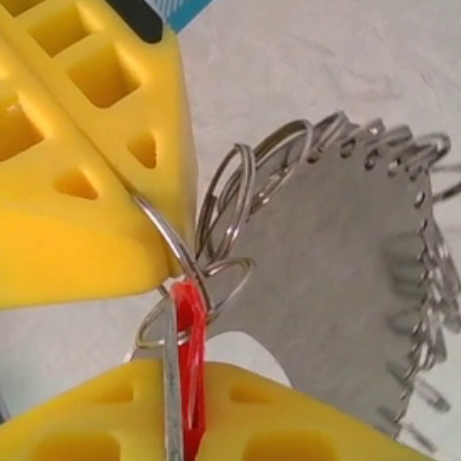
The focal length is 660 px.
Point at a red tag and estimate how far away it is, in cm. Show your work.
Location: (190, 308)
Edges: (188, 279), (200, 439)
Size in the image = √((200 − 188)² + (439 − 279)²) = 160 px
True size ≈ 1.8 cm
Depth = focal length × true size / size in the image = 660 × 1.8 / 160 = 7.4 cm
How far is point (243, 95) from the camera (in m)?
0.714
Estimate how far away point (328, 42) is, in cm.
69.3
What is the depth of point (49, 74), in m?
0.106
